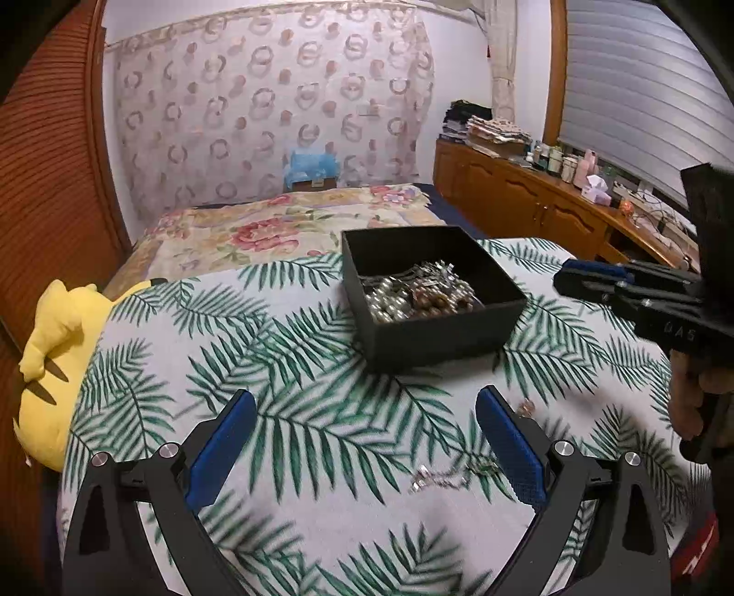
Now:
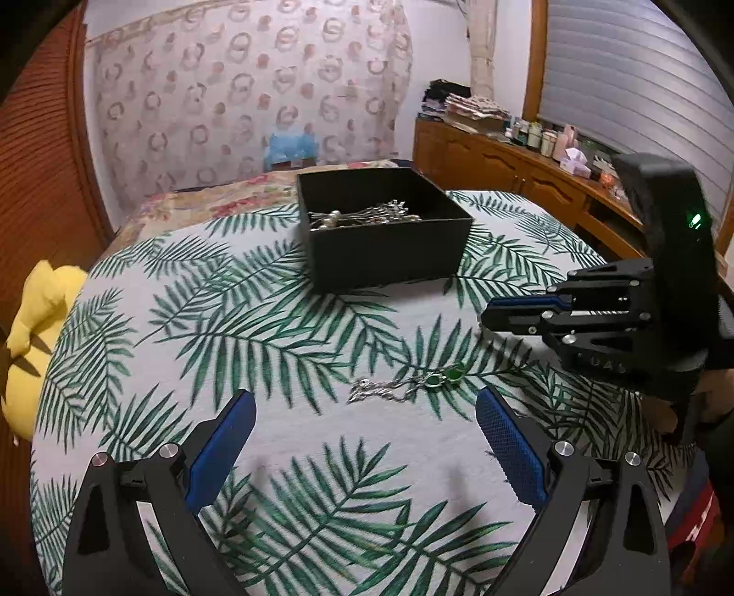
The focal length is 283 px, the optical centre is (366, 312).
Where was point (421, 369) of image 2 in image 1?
[474, 456]
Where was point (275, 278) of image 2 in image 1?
[325, 351]
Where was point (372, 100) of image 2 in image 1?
[394, 120]
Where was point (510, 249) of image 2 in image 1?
[550, 312]
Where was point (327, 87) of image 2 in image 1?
[349, 106]
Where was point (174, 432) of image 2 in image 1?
[234, 518]
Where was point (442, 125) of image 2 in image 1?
[464, 148]
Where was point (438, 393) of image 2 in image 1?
[489, 478]
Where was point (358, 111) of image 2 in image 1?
[380, 131]
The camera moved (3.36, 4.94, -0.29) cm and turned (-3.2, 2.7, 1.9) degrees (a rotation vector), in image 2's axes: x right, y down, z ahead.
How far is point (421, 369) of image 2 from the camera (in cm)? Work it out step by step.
Match in image 1: (474, 456)
Lens distortion: too large to triangulate
Depth by eye: about 17.4 cm
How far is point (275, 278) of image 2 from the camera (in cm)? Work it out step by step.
Match in image 1: (325, 351)
Lens distortion: small
Corrected for the turn = (325, 351) rotated by (3.2, -2.7, -1.9) degrees = (313, 337)
Shift in y = 337 - 278 = 59 px
Pixels from centre = 337 - 312 = 25 px
Depth = (focal length * move down - pixels from centre * move ahead) / shift = (283 * 4.94 - 25 * (-0.29)) / 59 = (1398.02 - (-7.25)) / 59 = 1405.27 / 59 = 23.8 cm
